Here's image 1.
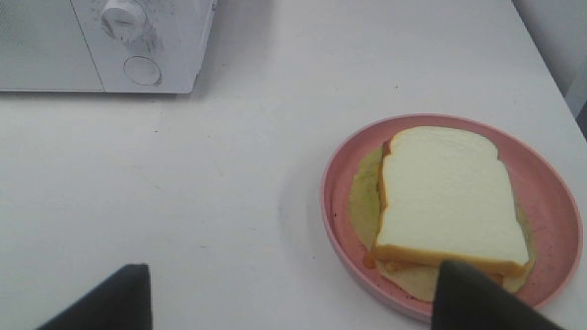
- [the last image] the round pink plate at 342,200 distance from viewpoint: 427 mm
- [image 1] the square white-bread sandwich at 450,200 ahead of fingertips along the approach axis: 243 mm
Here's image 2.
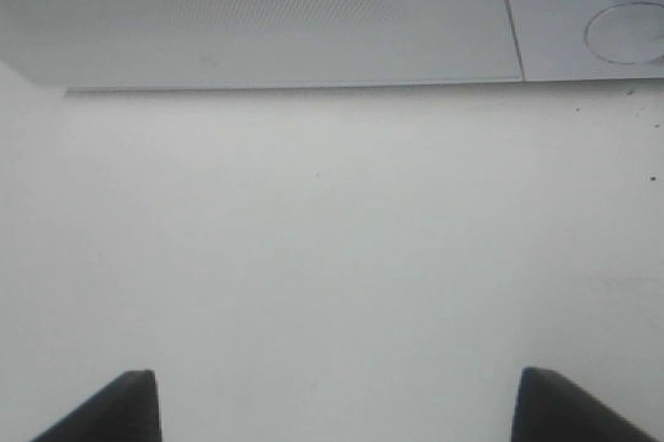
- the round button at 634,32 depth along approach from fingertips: 166 mm
